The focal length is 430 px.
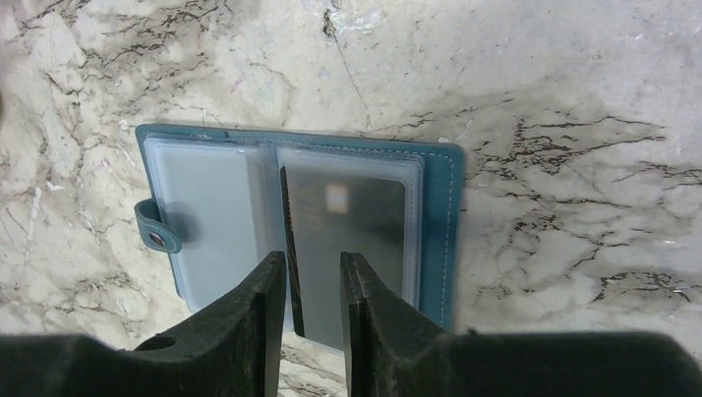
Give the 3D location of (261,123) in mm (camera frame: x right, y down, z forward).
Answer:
(-39, -32, 182)

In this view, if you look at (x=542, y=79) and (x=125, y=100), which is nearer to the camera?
(x=542, y=79)

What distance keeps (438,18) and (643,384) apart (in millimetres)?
128

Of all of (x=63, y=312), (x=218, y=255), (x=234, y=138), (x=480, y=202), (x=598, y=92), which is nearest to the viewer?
(x=598, y=92)

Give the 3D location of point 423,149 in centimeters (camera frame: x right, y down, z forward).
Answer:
(2.5, -1.7, 15.2)

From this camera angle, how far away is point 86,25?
207mm

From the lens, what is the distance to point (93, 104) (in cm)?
22.6

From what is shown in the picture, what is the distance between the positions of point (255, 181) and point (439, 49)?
0.295ft

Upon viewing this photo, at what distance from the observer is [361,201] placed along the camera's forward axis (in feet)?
0.533

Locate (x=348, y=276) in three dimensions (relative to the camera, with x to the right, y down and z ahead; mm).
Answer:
(-1, 22, 120)

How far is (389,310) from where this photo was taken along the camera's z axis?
9.2 centimetres

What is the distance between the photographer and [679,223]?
0.130m

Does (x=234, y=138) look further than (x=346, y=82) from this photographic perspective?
Yes

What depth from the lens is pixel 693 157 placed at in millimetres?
123

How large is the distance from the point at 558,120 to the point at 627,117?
0.059 ft

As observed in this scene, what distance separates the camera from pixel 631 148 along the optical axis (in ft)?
0.423

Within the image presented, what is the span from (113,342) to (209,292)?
0.160 meters

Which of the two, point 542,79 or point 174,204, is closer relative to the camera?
point 542,79

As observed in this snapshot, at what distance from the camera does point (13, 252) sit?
0.336 metres

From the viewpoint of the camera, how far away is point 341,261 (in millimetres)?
147

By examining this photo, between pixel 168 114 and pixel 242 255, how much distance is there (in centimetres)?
7.8

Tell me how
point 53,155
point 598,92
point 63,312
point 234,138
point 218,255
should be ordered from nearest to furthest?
point 598,92, point 234,138, point 218,255, point 53,155, point 63,312

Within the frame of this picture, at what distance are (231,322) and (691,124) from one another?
0.131 metres
